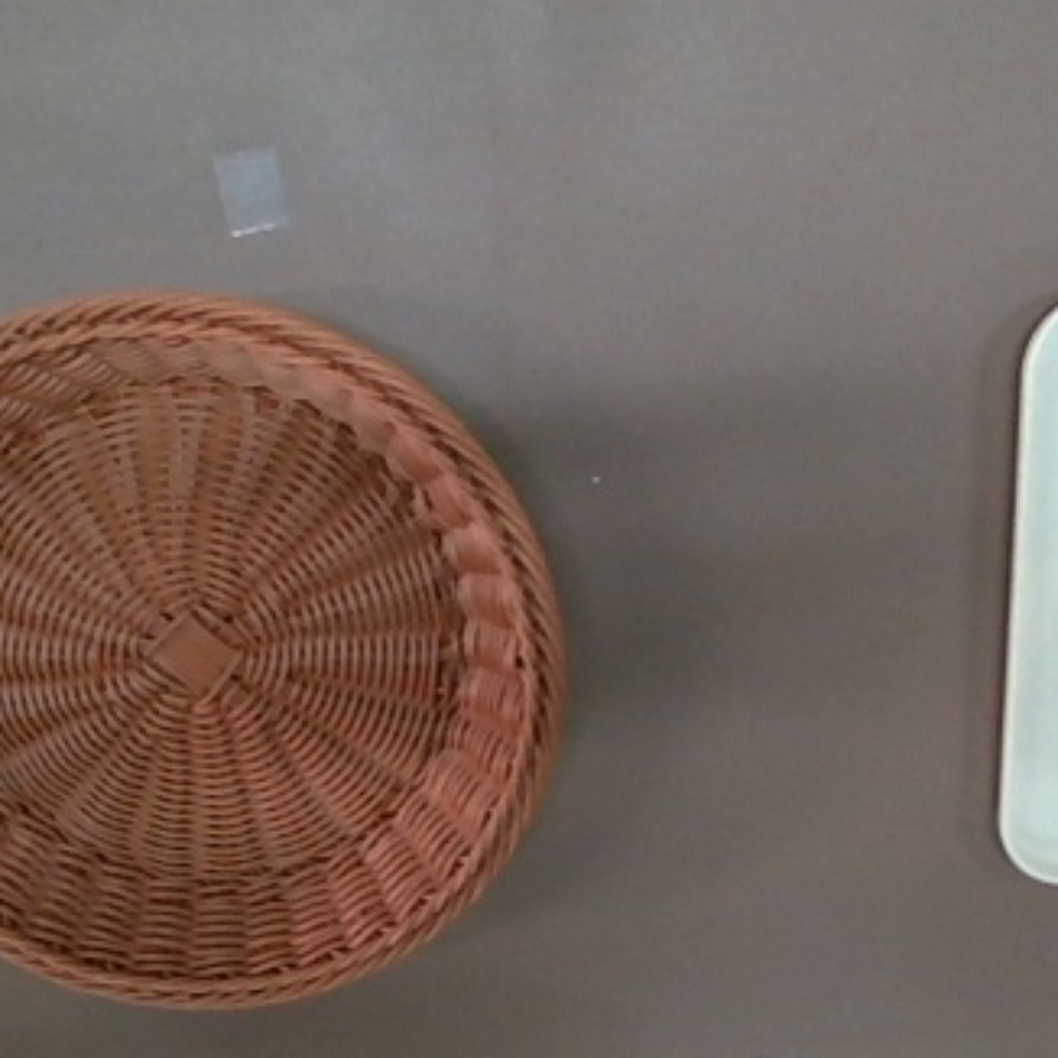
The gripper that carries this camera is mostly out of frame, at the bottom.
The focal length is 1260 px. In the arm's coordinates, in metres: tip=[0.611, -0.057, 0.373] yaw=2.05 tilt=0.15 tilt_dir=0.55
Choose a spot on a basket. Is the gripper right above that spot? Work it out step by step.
Basket: pixel (180, 650)
Spot straight below the gripper: (419, 481)
Offset right in the picture ≈ -0.102 m
Offset up in the picture ≈ -0.073 m
Picture right, in the arm's axes = (cos(yaw), sin(yaw)) = (cos(2.05), sin(2.05)) = (-0.461, 0.887)
Picture up, in the arm's axes = (-sin(yaw), cos(yaw)) = (-0.887, -0.461)
Move = offset right × picture right + offset up × picture up = -0.102 × (-0.461, 0.887) + (-0.073) × (-0.887, -0.461) = (0.112, -0.057) m
Goal = tip + move = (0.611, -0.057) + (0.112, -0.057) = (0.723, -0.114) m
Length of the move = √(0.112² + (-0.057)²) = 0.126 m
Lined up (within 0.02 m)? 0.126 ≥ 0.02, so no
